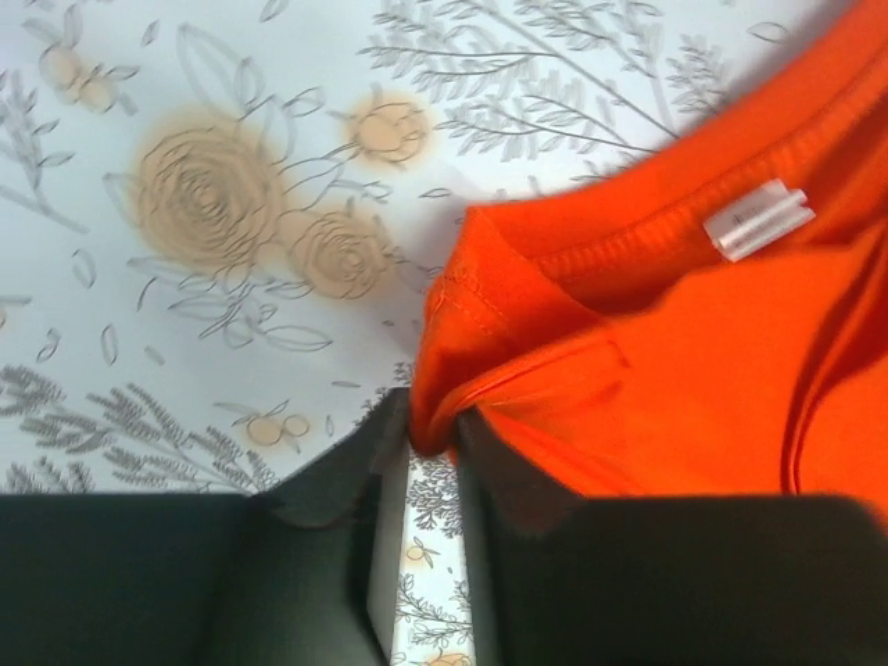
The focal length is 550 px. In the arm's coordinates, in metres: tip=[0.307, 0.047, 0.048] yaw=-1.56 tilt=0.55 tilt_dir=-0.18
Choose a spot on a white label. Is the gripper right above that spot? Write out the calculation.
White label: pixel (769, 211)
Where the gripper would land: (427, 401)
Gap right in the image ≈ 0.102 m
Gap up in the image ≈ 0.050 m
Image right, in the arm's axes = (cos(yaw), sin(yaw)) = (cos(-1.56), sin(-1.56)) = (0.011, -1.000)
Image up, in the arm's axes = (-sin(yaw), cos(yaw)) = (1.000, 0.011)
Move = gap right × image right + gap up × image up = 0.102 × (0.011, -1.000) + 0.050 × (1.000, 0.011) = (0.051, -0.101) m
New position = tip + move = (0.307, 0.047) + (0.051, -0.101) = (0.358, -0.054) m
Length of the move = √(0.051² + (-0.101)²) = 0.113 m
Lined up (within 0.02 m)? 0.113 ≥ 0.02, so no
